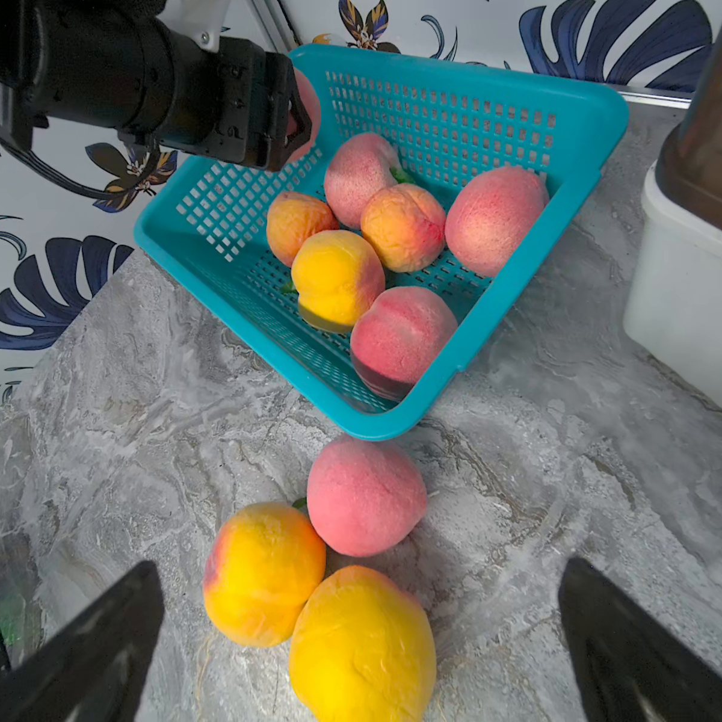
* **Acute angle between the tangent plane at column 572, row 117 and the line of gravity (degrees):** 17
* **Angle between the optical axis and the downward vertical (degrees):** 33
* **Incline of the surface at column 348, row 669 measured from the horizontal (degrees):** 9
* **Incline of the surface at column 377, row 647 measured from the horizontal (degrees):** 28
